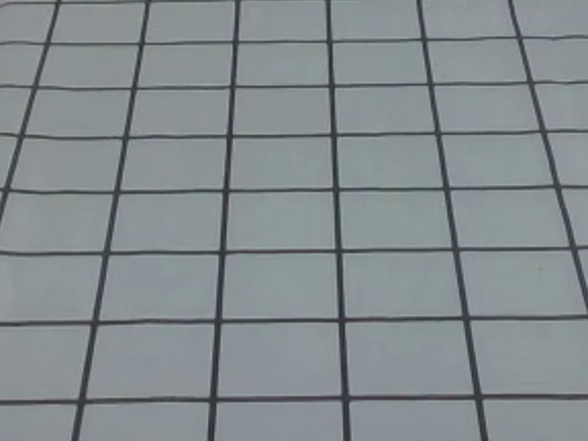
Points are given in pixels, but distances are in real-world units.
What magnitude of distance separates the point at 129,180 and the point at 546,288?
0.683ft

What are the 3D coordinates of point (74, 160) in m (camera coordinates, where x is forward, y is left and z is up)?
(0.623, 0.110, 0.030)

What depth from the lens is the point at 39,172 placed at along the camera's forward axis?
61.6 centimetres

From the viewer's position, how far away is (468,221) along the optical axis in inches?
22.89

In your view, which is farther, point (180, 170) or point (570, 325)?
point (180, 170)

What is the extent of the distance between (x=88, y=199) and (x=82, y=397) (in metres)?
0.129

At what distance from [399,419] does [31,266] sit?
18.5cm

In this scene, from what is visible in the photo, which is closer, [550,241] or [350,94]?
[550,241]

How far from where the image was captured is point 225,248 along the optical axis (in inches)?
22.44

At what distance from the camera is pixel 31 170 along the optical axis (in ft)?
2.026

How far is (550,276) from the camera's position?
551mm

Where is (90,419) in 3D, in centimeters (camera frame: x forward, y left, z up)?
(49.1, 8.0, -7.9)

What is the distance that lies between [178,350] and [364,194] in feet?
0.434

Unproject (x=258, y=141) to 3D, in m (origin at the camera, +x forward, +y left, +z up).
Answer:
(0.633, 0.018, 0.040)

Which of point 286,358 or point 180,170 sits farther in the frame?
point 180,170

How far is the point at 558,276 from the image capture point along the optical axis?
0.550m

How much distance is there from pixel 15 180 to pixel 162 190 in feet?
0.242

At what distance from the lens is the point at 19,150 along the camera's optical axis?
0.631 m

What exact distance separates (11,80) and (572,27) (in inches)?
12.52

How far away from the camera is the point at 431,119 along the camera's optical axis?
25.45 inches

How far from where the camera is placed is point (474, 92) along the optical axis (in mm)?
664
